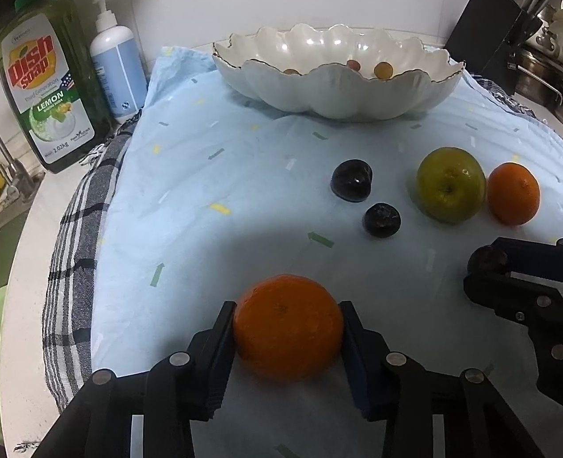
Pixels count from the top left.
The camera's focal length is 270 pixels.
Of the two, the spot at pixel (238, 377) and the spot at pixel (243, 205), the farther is the spot at pixel (243, 205).
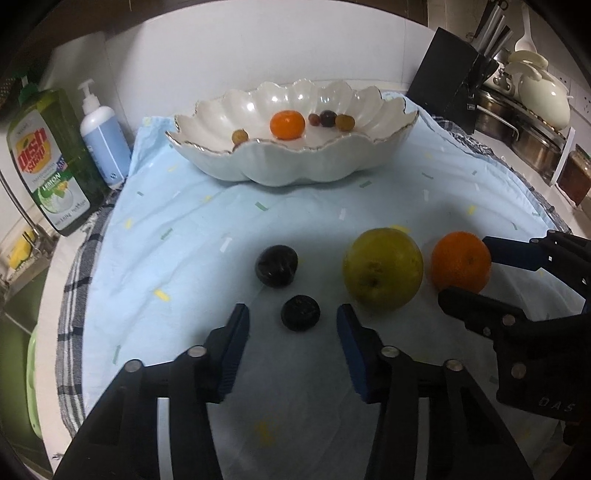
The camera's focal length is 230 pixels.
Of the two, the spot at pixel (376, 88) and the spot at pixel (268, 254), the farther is the spot at pixel (376, 88).
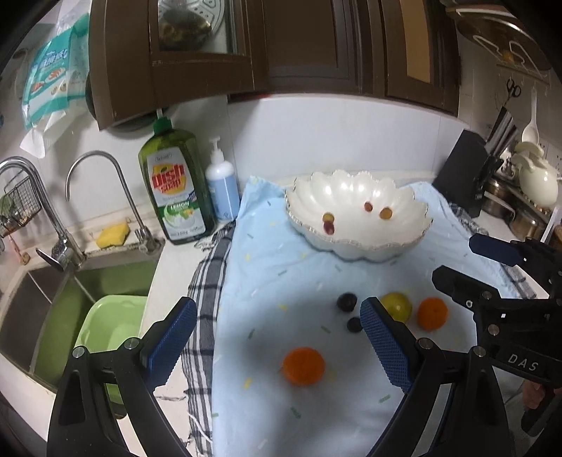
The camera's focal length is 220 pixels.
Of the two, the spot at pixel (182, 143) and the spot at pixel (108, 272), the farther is the spot at pixel (108, 272).
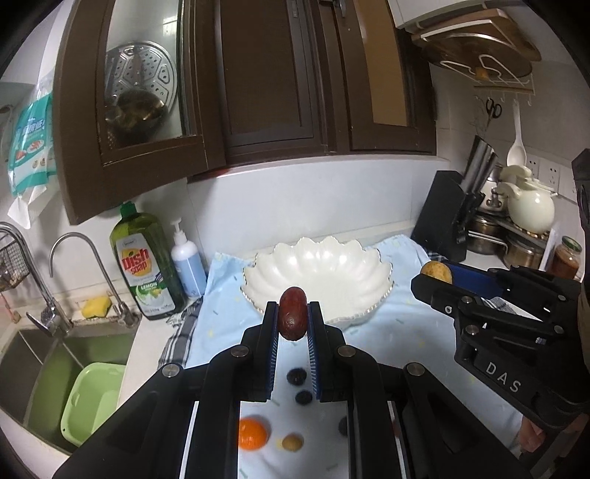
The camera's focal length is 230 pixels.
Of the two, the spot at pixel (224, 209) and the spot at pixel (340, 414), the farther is the spot at pixel (224, 209).
